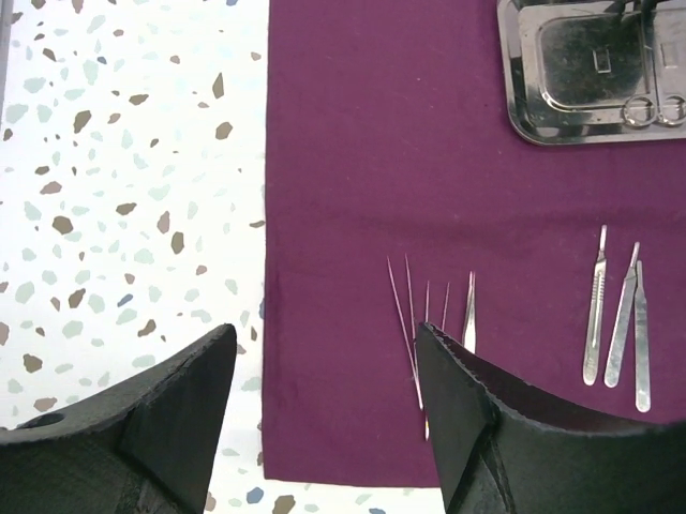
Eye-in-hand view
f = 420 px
the thin silver instrument at (592, 356) approach depth from the fingertips:
4 in.
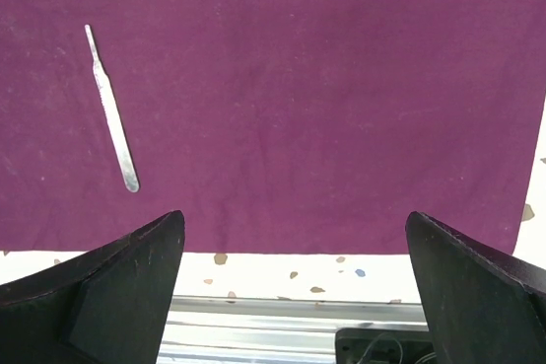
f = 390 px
the thin silver instrument at (114, 123) approach depth from the fingertips:
5 in.
